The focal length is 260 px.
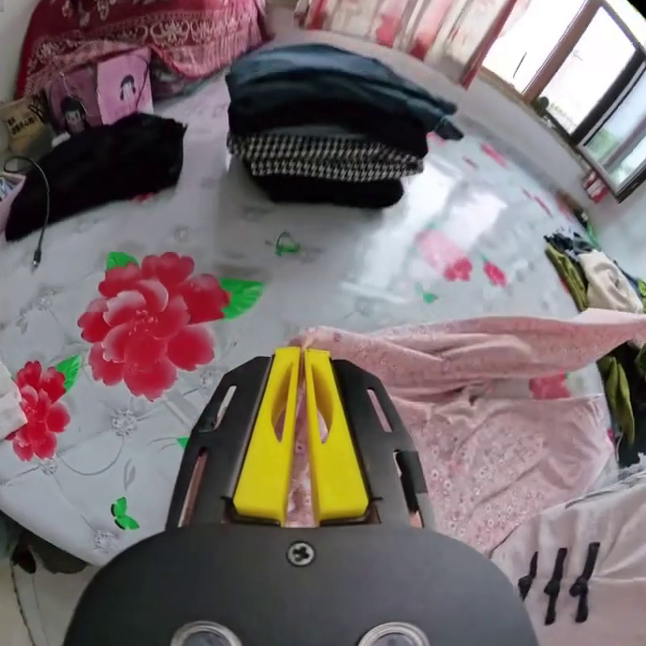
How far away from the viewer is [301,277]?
42.5 centimetres

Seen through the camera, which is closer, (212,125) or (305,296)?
(305,296)

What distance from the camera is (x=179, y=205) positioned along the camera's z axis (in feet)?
1.394

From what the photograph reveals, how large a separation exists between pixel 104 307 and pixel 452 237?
2.485 feet

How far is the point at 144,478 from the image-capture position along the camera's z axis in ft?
0.756

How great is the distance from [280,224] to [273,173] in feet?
0.305

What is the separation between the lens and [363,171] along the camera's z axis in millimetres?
439

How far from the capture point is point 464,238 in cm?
64.7

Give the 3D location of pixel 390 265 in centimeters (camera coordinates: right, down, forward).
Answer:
(13.2, -11.3, 50.2)

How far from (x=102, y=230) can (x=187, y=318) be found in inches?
10.44

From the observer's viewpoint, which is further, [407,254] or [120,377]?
[407,254]

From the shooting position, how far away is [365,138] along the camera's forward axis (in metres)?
0.391

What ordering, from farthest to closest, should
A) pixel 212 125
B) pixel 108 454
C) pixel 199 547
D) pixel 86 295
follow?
pixel 212 125 > pixel 86 295 > pixel 108 454 > pixel 199 547

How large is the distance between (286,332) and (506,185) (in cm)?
139.7

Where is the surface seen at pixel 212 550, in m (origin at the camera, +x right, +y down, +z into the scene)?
(-0.023, 0.049, 0.040)

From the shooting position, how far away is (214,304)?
1.181ft

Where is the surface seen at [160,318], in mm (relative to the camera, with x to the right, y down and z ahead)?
(-227, -10, 327)

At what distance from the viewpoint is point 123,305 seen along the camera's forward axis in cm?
31.7

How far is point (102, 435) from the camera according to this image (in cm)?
23.6

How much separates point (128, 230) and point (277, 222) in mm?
272

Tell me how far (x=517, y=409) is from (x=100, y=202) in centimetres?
91.9

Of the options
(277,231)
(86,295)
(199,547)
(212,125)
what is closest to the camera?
(199,547)

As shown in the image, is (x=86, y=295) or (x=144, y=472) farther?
(x=86, y=295)
